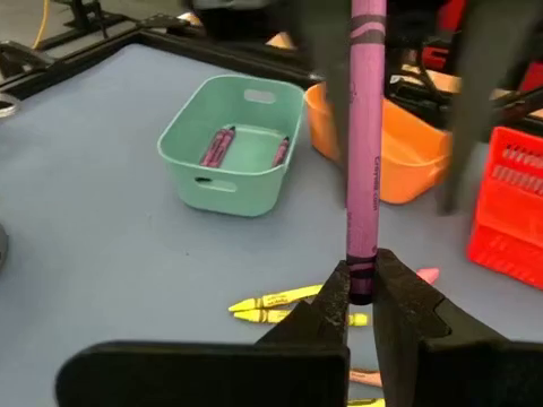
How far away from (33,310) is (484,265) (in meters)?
0.339

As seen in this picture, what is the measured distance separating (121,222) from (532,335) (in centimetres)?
33.5

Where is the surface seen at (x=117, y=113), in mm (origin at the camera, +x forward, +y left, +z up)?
(440, 175, 103)

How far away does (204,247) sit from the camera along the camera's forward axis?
0.997 ft

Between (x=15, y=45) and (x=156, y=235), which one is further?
(x=15, y=45)

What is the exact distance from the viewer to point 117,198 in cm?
34.2

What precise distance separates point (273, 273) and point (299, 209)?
74 millimetres

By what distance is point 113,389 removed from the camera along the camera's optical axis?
3.8 cm

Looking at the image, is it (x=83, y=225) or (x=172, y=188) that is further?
(x=172, y=188)

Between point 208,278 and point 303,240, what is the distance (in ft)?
0.274

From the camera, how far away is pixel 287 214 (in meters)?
0.332

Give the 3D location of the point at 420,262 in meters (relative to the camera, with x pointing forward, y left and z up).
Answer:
(0.294, -0.124, -0.050)

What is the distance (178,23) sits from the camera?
0.608 metres

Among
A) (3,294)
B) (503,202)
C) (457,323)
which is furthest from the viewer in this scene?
(503,202)

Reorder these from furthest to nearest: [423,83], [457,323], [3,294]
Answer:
[423,83] → [3,294] → [457,323]

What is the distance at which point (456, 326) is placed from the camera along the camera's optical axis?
0.060m

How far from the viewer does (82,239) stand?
30.9cm

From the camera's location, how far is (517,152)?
1.117 ft

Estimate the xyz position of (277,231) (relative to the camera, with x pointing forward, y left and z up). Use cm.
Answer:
(31.7, -0.6, -2.4)

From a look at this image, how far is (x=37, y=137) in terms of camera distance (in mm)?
404

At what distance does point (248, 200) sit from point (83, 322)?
14.3cm

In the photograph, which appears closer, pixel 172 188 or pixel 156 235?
pixel 156 235

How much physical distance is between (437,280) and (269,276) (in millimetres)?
134
